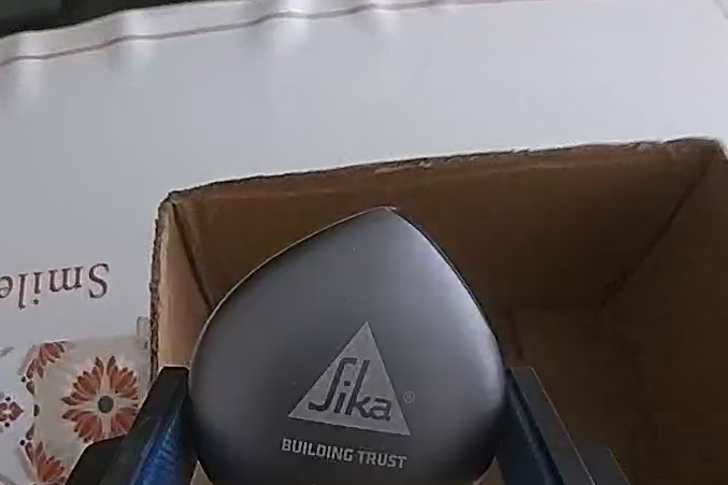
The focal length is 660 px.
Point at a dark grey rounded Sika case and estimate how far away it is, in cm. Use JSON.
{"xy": [348, 382], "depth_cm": 9.7}
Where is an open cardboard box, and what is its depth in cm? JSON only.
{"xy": [623, 236], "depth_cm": 29.6}
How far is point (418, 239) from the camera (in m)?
0.108
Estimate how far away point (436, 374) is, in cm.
9.9
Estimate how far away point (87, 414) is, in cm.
33.6
